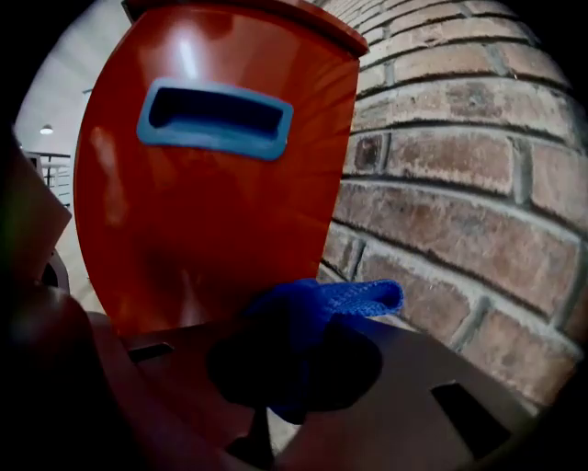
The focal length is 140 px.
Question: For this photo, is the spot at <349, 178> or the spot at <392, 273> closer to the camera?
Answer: The spot at <392, 273>.

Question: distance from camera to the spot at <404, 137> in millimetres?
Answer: Approximately 90 mm.

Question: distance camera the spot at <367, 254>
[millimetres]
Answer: Approximately 129 mm.

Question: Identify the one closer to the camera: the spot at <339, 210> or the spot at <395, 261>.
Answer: The spot at <395, 261>.

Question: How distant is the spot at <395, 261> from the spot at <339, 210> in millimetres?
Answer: Approximately 87 mm.

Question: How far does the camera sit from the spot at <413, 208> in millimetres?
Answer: Approximately 90 mm.

